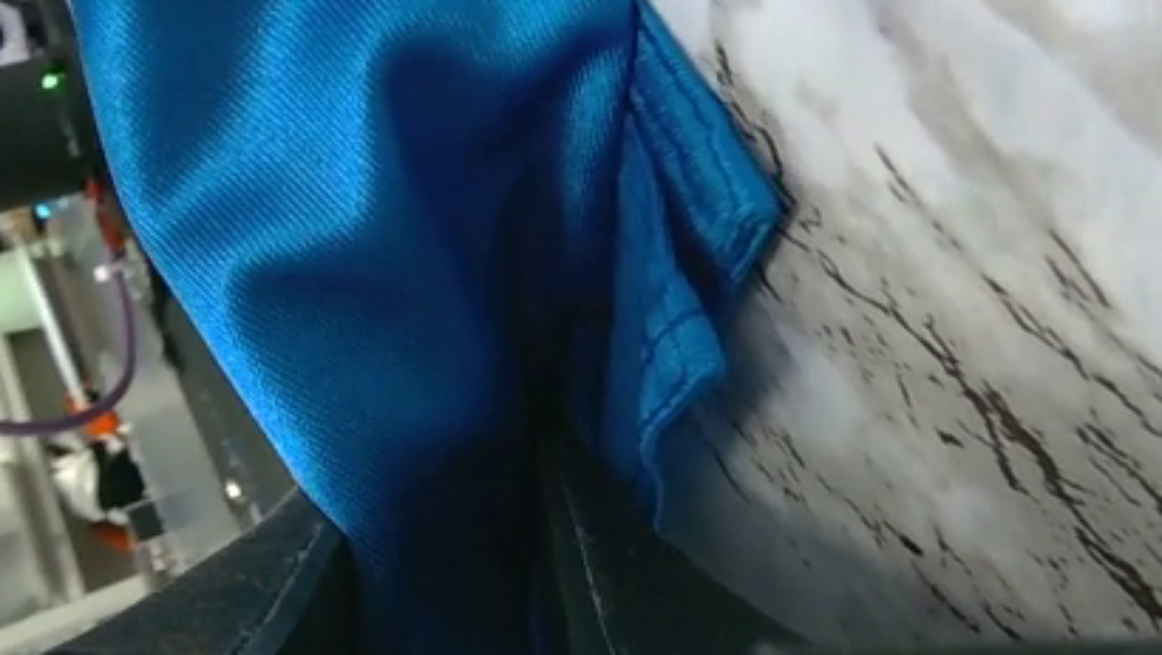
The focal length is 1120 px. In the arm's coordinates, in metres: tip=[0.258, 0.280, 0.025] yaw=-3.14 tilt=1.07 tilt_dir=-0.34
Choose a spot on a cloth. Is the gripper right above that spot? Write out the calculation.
Cloth: pixel (449, 205)
Going straight down, the gripper lands at: (550, 417)
Gap right in the picture: about 0.015 m, ignoring height (the point only appears left of the landing spot because of the viewpoint)
Gap up in the picture: about 0.046 m
Picture right, in the arm's axes = (cos(yaw), sin(yaw)) = (cos(-3.14), sin(-3.14)) = (-1.000, -0.002)
Picture up, in the arm's axes = (-sin(yaw), cos(yaw)) = (0.002, -1.000)
Move = gap right * picture right + gap up * picture up = 0.015 * (-1.000, -0.002) + 0.046 * (0.002, -1.000) = (-0.015, -0.046) m
New position = tip + move = (0.258, 0.280) + (-0.015, -0.046) = (0.243, 0.234) m
Distance to move = sqrt((-0.015)^2 + (-0.046)^2) = 0.048 m
Lined up (within 0.02 m)? 0.048 >= 0.02, so no
